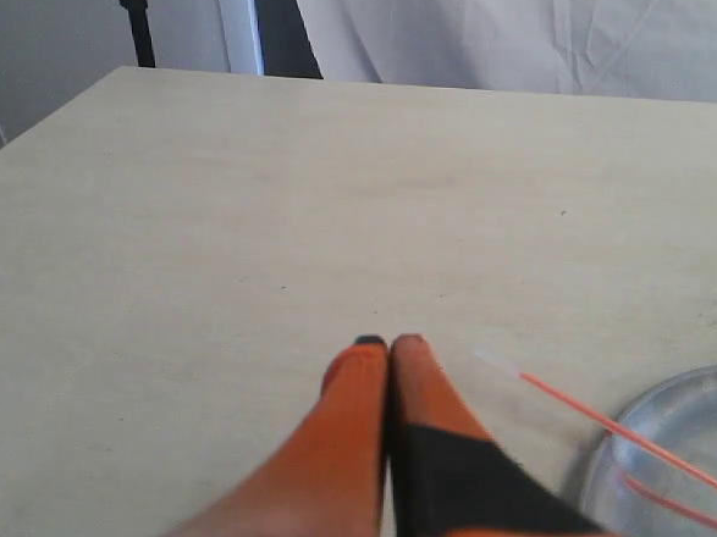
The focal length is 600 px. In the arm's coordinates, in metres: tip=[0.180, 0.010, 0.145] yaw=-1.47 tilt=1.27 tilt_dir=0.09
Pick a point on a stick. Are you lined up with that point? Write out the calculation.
Stick: at (630, 435)
Where the gripper would land if it went straight down: below the picture
Error right in the picture ≈ 0.121 m
Error up in the picture ≈ 0.091 m
Picture right, in the arm's axes = (cos(yaw), sin(yaw)) = (cos(-1.47), sin(-1.47)) = (0.101, -0.995)
Picture up, in the arm's axes = (-sin(yaw), cos(yaw)) = (0.995, 0.101)
Move = error right * picture right + error up * picture up = 0.121 * (0.101, -0.995) + 0.091 * (0.995, 0.101) = (0.103, -0.111) m
New position = tip + move = (0.180, 0.010) + (0.103, -0.111) = (0.283, -0.101) m
Length of the move = sqrt(0.103^2 + (-0.111)^2) = 0.151 m
Lined up (within 0.02 m)? 0.151 >= 0.02, so no
